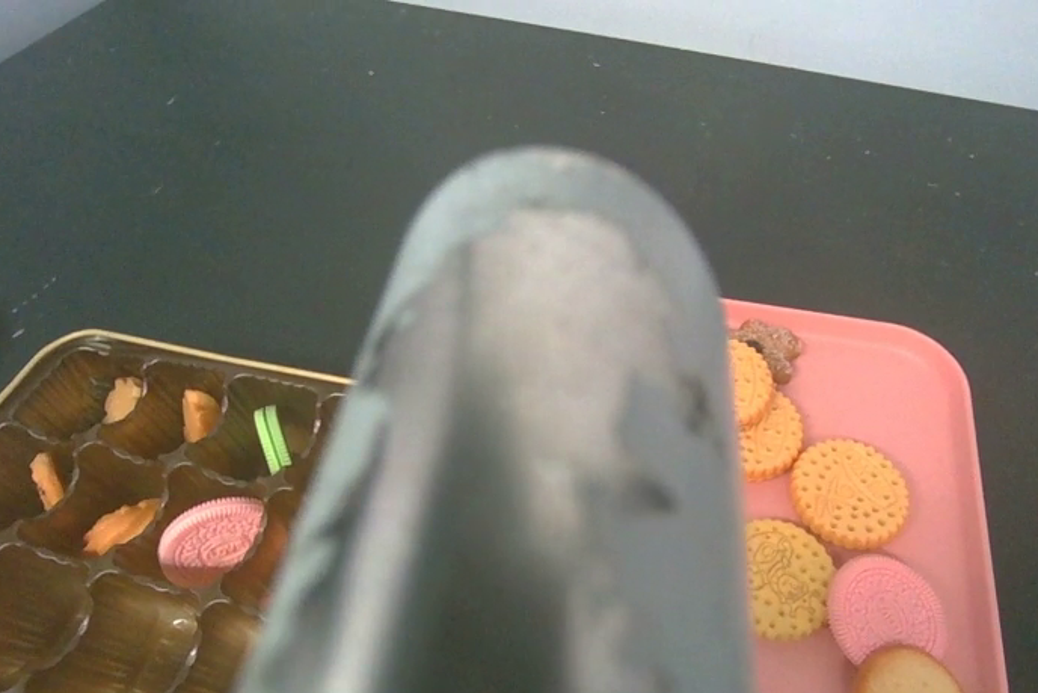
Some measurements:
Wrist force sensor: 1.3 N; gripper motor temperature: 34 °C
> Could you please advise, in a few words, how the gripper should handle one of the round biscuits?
Grip it gently by its edges.
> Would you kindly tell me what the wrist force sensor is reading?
1.3 N
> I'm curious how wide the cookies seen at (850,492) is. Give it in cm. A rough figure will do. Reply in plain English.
Around 5 cm across.
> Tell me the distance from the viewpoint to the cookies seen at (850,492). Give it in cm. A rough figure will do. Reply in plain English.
The camera is 27 cm from the cookies seen at (850,492).
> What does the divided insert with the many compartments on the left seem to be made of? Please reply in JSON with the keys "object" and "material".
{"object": "divided insert", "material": "thin plastic"}
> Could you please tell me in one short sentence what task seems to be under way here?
The robot seems to be sorting or moving cookies between a pink tray and a compartmented tray.
